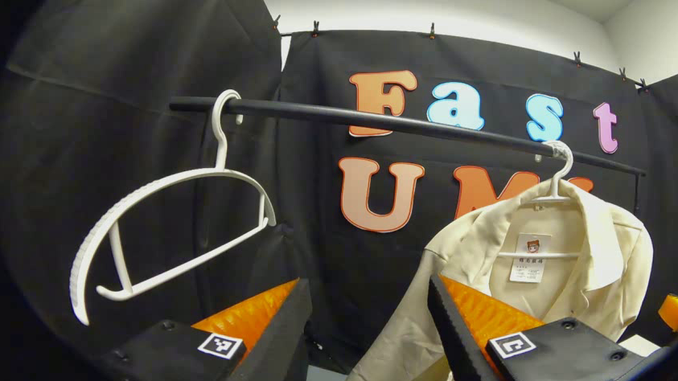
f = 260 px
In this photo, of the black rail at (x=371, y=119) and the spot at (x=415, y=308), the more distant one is the spot at (x=415, y=308).
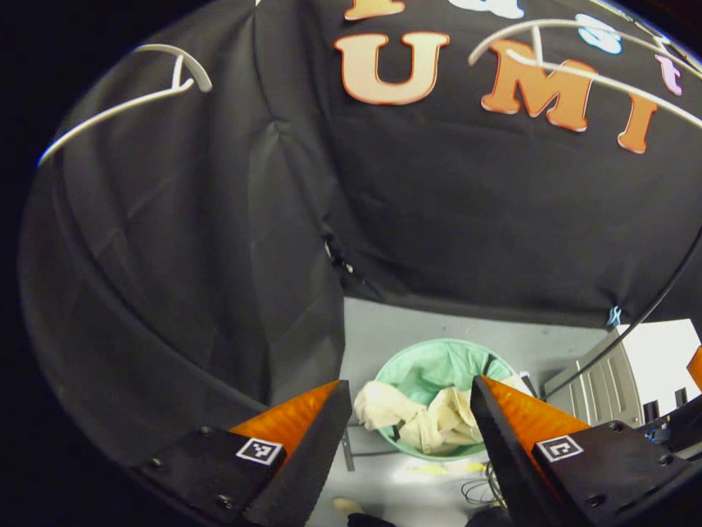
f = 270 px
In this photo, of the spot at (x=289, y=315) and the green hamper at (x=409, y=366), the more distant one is the spot at (x=289, y=315).
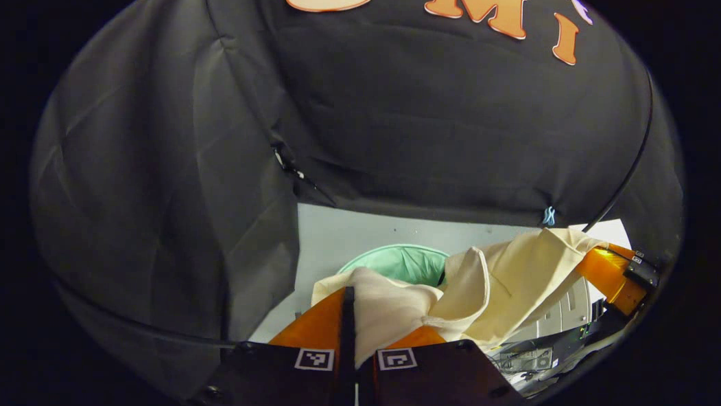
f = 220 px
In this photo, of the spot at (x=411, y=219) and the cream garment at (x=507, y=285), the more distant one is the spot at (x=411, y=219).
